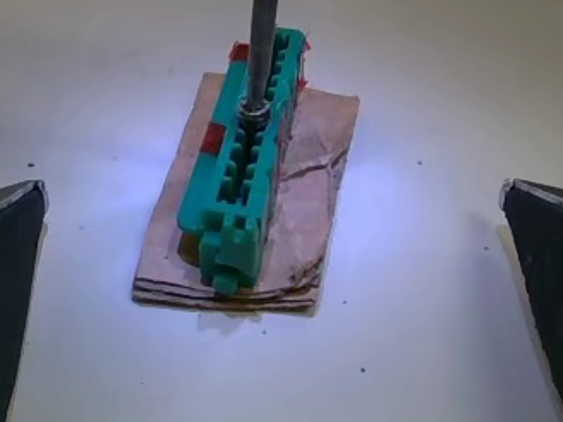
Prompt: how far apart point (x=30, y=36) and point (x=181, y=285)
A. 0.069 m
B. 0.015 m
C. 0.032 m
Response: A

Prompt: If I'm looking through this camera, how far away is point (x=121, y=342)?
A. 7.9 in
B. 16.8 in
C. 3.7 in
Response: C

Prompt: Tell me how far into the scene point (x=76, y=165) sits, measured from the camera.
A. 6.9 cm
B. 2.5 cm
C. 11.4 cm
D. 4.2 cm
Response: C

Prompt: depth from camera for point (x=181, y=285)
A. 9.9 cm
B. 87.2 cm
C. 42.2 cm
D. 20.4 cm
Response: A

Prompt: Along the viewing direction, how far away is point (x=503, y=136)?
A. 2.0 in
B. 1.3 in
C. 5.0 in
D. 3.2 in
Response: C

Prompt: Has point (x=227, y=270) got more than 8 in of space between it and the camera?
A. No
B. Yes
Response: A

